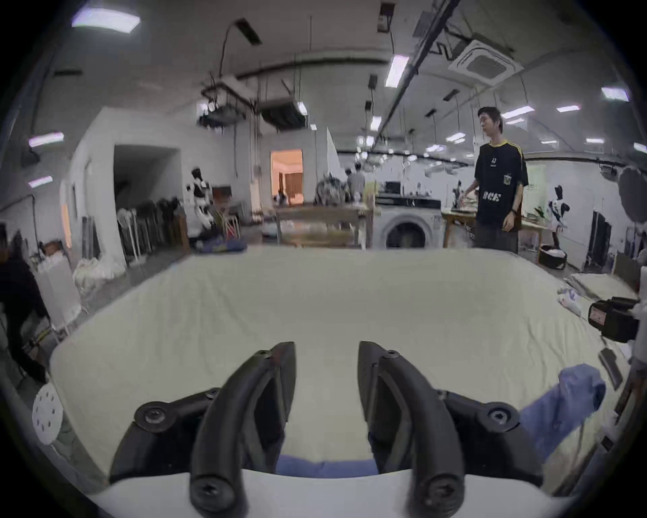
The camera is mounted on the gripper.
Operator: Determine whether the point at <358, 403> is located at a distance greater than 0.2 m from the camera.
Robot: Yes.
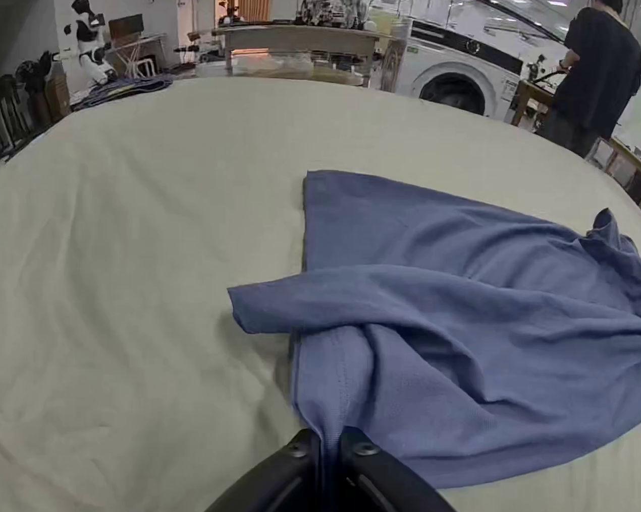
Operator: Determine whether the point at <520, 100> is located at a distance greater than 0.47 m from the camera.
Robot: Yes.
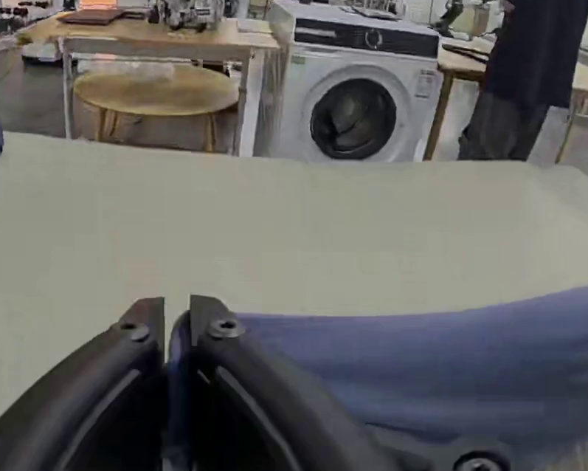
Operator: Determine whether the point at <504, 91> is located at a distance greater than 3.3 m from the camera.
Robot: No.
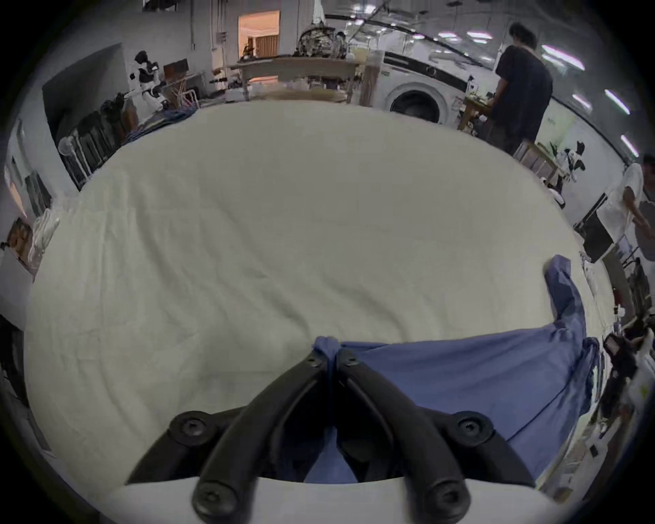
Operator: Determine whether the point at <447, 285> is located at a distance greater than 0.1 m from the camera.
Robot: Yes.
